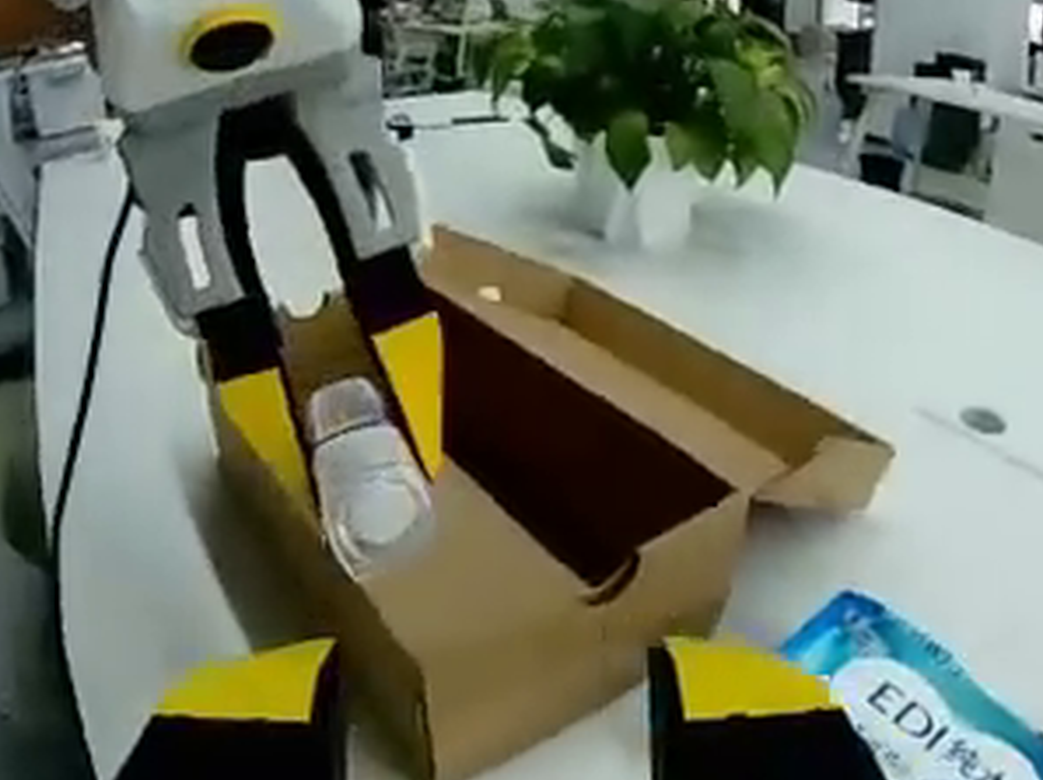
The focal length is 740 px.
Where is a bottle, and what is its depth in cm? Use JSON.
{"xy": [372, 487], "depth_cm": 18.0}
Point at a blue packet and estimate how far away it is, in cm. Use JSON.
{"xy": [950, 743], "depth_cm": 21.0}
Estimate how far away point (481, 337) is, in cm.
43.0
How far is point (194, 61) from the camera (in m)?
0.17
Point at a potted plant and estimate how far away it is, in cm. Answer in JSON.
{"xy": [677, 92], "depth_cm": 69.7}
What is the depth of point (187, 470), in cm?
43.9
